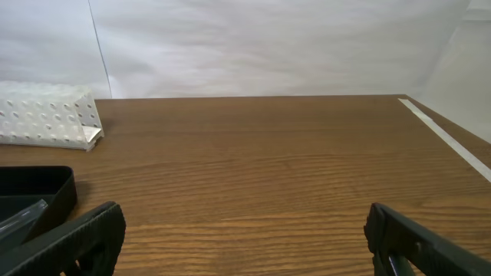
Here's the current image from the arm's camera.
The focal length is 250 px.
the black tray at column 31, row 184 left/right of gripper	Left
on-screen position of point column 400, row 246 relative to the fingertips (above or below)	Below
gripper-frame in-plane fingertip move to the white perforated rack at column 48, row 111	Left 31.3 centimetres, then down 7.2 centimetres
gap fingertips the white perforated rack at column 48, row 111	43.0 centimetres
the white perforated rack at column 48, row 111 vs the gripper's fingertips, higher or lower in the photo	Higher
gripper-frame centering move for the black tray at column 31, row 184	Left 27.5 centimetres, then down 12.6 centimetres
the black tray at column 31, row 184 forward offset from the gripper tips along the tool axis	17.5 centimetres
